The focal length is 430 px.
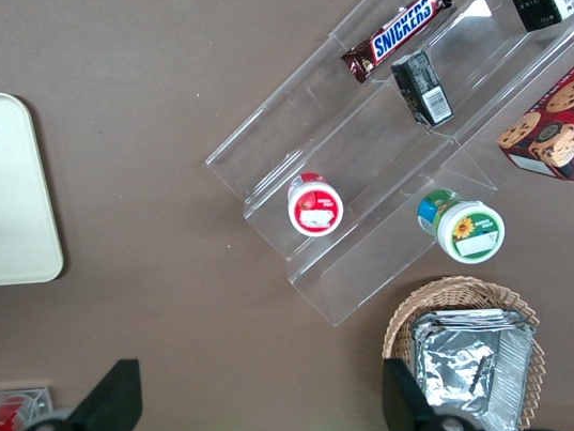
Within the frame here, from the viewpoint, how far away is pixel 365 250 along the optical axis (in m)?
0.54

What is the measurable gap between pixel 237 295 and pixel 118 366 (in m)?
0.49

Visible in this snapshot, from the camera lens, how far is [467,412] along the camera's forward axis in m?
0.63

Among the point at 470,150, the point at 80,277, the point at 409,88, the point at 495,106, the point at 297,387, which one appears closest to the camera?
the point at 409,88

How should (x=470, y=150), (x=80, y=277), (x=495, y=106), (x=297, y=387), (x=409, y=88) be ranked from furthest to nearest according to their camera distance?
(x=297, y=387), (x=80, y=277), (x=470, y=150), (x=495, y=106), (x=409, y=88)

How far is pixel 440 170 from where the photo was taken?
53.9cm

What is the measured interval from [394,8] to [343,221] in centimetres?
26.8

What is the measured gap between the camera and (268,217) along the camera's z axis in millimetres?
558

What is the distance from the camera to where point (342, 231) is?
548 mm

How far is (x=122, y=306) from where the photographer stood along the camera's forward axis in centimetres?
61.7

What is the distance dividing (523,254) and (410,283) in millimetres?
164

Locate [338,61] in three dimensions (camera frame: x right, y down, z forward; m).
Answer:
(0.064, -0.192, 0.530)

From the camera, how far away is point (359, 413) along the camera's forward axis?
677 millimetres

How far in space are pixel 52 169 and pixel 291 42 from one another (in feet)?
1.14

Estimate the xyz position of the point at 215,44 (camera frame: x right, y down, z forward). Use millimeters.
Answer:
(-87, -209, 521)

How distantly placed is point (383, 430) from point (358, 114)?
51.8cm

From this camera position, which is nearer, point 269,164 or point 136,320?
point 269,164

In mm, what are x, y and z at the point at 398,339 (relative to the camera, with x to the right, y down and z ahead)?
(166, 185, 632)

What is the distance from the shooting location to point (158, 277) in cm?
60.5

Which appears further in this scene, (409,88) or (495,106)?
(495,106)

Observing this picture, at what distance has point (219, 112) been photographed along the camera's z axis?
544mm

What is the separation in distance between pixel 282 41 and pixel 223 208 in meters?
0.23

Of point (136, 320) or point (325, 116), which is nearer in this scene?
point (325, 116)
